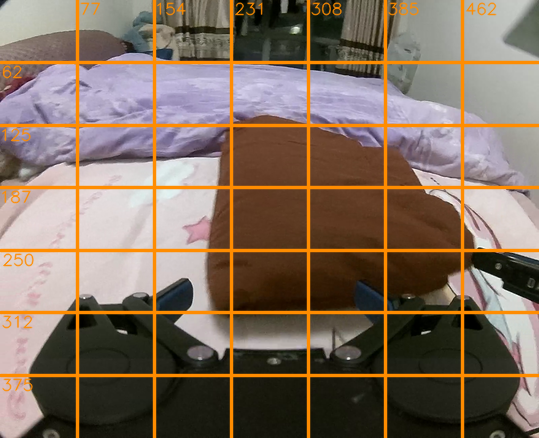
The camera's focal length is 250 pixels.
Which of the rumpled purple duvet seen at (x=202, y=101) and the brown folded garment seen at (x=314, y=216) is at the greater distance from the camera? rumpled purple duvet
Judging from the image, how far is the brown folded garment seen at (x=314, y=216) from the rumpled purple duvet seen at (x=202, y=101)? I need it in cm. 56.4
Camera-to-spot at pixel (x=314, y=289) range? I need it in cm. 20.8
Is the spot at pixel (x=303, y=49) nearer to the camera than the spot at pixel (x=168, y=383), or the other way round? spot at pixel (x=168, y=383)
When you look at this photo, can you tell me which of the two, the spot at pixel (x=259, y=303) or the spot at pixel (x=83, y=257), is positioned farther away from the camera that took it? spot at pixel (x=83, y=257)
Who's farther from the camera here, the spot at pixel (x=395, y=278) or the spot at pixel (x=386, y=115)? spot at pixel (x=386, y=115)
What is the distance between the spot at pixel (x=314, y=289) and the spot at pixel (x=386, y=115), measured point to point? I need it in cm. 62.9
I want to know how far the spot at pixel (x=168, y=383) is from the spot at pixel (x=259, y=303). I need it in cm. 18.3
